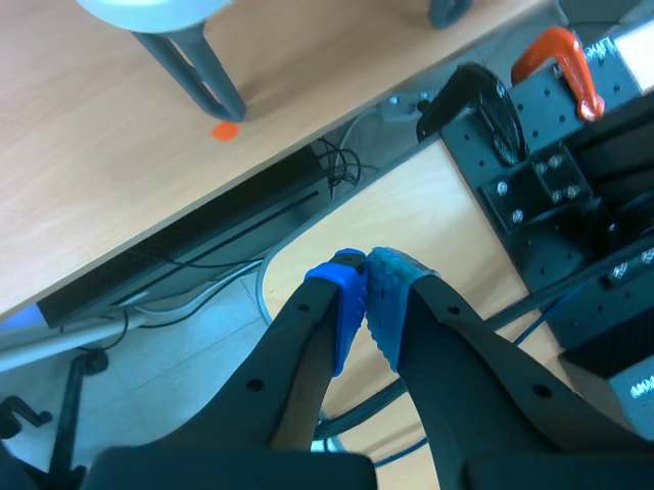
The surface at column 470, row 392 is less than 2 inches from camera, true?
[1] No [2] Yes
1
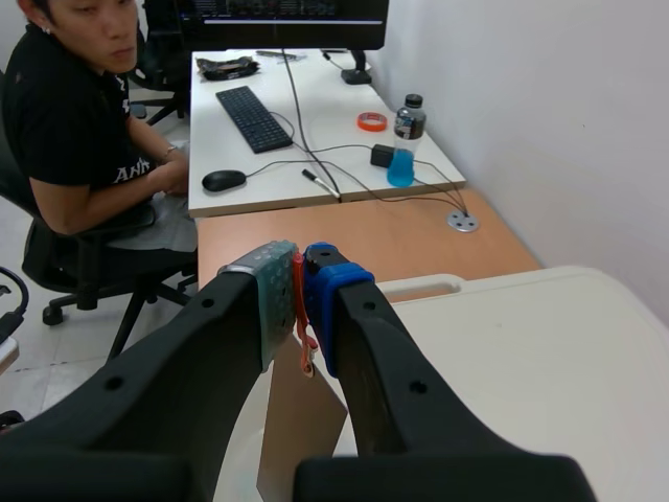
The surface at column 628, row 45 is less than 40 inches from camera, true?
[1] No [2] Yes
2
